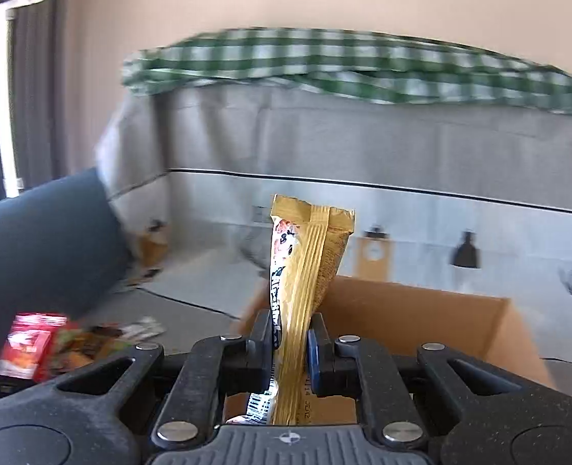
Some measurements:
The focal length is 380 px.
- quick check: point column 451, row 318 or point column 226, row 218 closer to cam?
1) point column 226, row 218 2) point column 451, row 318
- 2) point column 451, row 318
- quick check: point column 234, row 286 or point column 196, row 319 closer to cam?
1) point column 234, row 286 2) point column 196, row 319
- 2) point column 196, row 319
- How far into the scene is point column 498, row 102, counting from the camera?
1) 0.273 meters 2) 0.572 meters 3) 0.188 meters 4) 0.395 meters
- 2) 0.572 meters
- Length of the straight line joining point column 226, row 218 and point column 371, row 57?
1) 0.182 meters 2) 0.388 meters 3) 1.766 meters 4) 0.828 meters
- 2) 0.388 meters
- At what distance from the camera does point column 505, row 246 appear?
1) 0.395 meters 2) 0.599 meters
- 2) 0.599 meters
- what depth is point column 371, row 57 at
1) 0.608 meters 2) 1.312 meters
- 1) 0.608 meters
